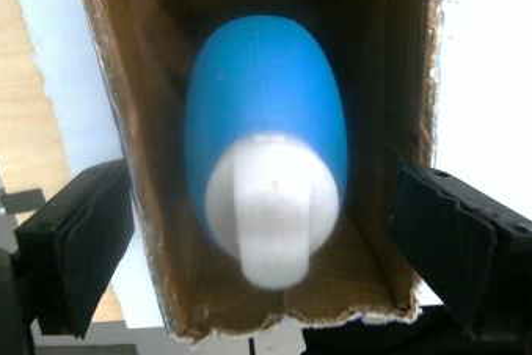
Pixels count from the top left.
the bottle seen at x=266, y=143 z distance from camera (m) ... 0.08
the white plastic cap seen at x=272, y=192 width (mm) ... 34
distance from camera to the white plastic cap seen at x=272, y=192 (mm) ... 82
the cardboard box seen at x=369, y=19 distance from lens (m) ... 0.14
